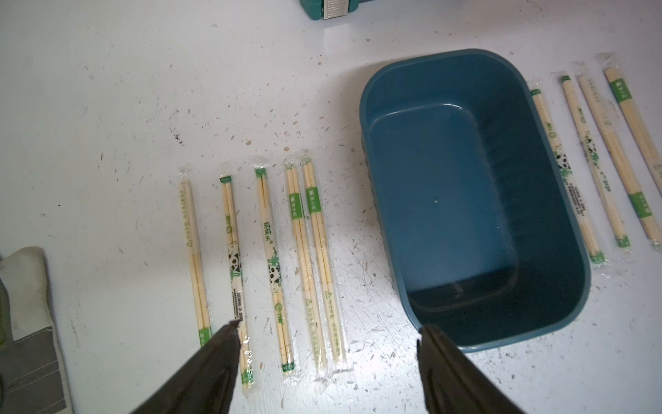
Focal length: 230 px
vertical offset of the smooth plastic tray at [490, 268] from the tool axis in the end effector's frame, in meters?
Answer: down by 0.081
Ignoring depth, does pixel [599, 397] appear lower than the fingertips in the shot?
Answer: yes
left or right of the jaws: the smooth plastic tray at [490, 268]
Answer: right
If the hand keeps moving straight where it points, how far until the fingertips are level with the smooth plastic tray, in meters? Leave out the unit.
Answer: 0.132
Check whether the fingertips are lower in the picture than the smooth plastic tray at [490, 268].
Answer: yes
